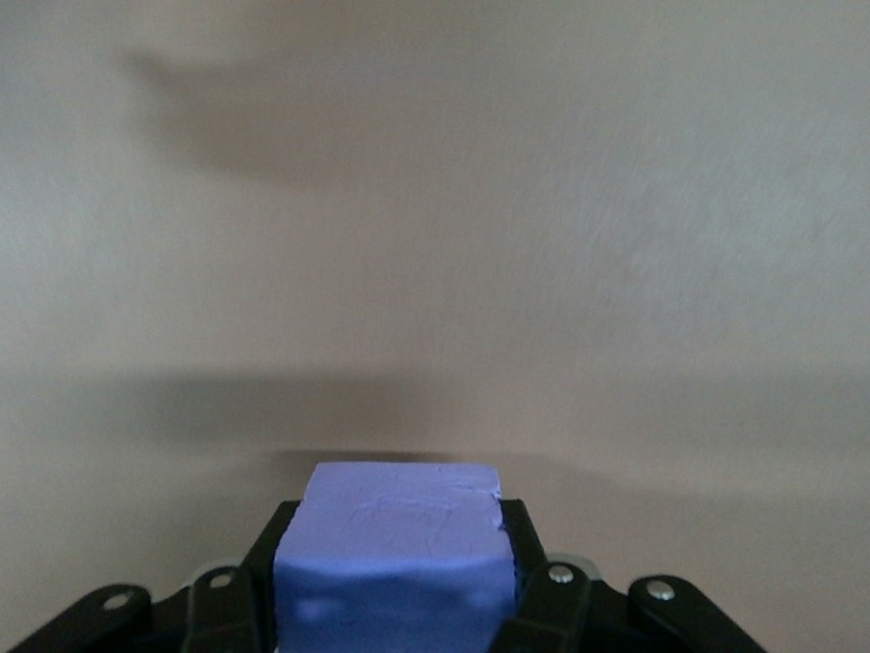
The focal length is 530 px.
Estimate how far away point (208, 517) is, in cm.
23.7
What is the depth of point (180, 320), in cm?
23.2
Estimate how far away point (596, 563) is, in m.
0.228
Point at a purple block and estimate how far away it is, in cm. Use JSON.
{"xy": [394, 558], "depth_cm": 12.3}
